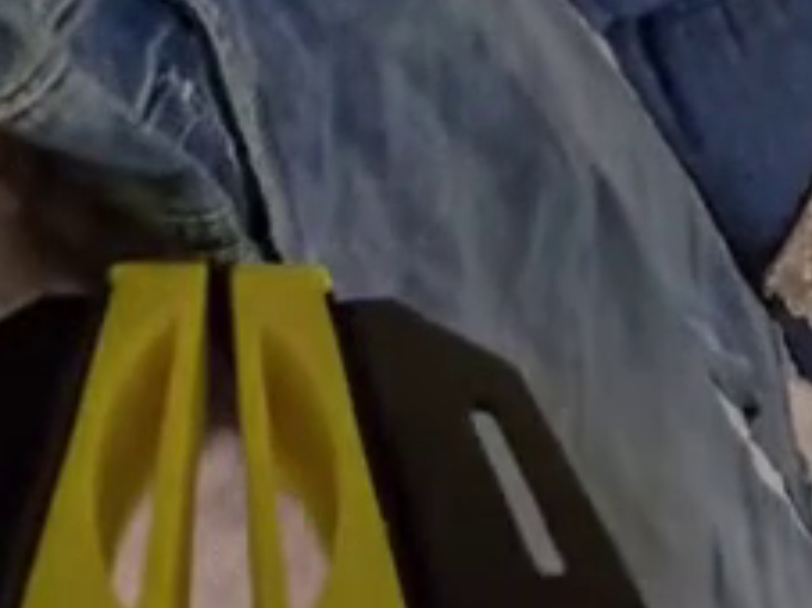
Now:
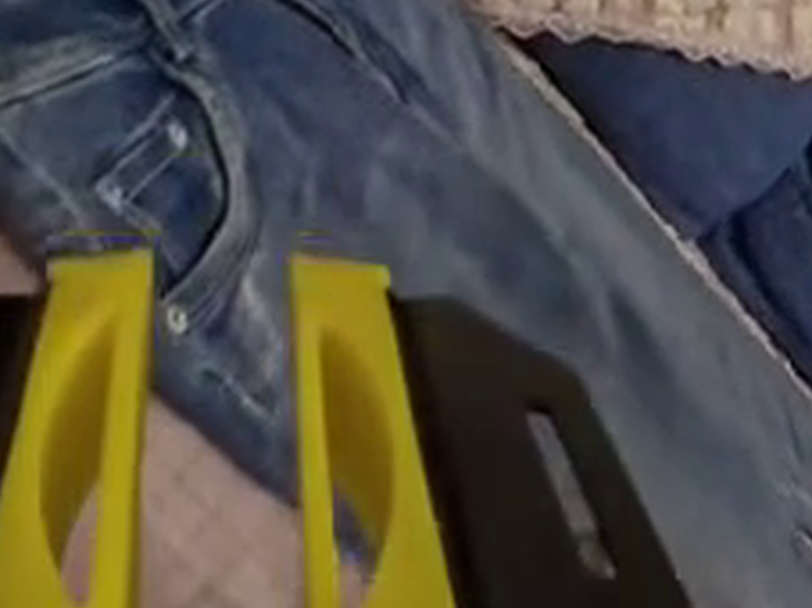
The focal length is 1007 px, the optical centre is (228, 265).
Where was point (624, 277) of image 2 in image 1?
[590, 138]
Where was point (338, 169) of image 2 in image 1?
[349, 87]
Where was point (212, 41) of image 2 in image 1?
out of view
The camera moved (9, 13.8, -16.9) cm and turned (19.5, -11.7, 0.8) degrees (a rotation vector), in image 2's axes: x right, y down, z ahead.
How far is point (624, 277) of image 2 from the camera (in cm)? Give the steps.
In image 1: (590, 138)
Lens distortion: too large to triangulate
Estimated depth ≈ 95.3 cm
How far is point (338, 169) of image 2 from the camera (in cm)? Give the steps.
In image 1: (349, 87)
Lens distortion: small
Corrected for the turn = (349, 87) rotated by (-19.5, 11.7, -0.8) degrees = (567, 431)
Shift in y = 431 - 169 = 262 px
Pixels from centre = 431 - 265 = 166 px
Depth = (focal length × move down - pixels from centre × move ahead) / shift = (1007 × 13.8 - 166 × (-16.9)) / 262 = (13896.6 - (-2805.4)) / 262 = 16702 / 262 = 63.7 cm
